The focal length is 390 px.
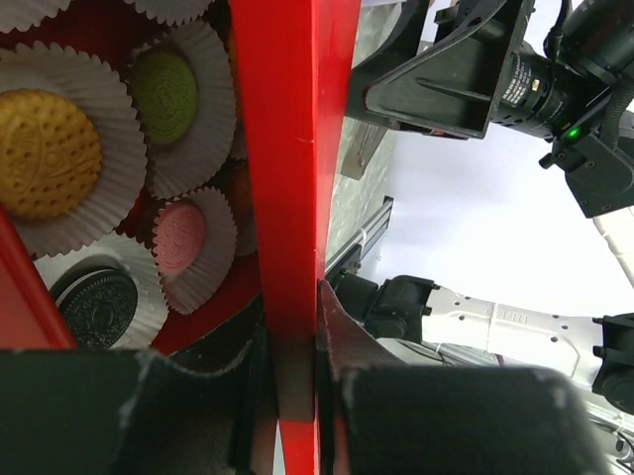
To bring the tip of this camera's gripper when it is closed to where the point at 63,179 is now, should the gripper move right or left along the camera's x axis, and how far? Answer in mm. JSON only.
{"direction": "left", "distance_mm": 94}

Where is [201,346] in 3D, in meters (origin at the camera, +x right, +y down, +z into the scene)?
(-0.024, 0.022, 0.081)

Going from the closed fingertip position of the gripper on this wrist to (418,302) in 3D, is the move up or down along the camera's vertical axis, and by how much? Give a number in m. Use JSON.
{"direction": "down", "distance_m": 0.065}

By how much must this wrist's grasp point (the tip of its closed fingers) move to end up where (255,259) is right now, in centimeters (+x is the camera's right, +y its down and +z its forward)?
(-3.6, -0.4, 12.2)

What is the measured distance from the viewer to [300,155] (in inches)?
2.62

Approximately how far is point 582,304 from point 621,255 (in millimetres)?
446

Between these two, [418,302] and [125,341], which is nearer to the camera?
[125,341]

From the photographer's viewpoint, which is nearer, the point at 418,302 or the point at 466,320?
the point at 466,320

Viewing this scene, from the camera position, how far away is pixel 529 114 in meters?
0.294

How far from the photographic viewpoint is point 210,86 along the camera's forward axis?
204mm

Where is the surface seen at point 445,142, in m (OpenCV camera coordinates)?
(0.233, -0.176, 0.695)

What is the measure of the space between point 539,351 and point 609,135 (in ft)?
0.863

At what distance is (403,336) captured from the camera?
516 millimetres

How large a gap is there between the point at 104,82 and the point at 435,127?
18.0 centimetres

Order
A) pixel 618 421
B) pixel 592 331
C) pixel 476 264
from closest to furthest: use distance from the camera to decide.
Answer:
1. pixel 592 331
2. pixel 618 421
3. pixel 476 264

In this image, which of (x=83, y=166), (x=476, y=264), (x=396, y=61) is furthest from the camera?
(x=476, y=264)

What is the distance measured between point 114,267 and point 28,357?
0.180 metres

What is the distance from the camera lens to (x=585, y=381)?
418 millimetres

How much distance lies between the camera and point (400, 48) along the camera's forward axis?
0.967 feet

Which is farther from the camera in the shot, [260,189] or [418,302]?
[418,302]

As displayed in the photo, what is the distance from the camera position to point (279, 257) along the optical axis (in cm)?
8.1

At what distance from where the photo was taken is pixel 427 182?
2.446ft

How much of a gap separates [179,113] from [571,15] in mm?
286

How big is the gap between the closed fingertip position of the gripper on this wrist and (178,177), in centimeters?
10.1

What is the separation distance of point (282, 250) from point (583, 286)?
788mm

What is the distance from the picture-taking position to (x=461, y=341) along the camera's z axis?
19.37 inches

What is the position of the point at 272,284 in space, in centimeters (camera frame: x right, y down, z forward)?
(-0.9, 1.0, 8.6)
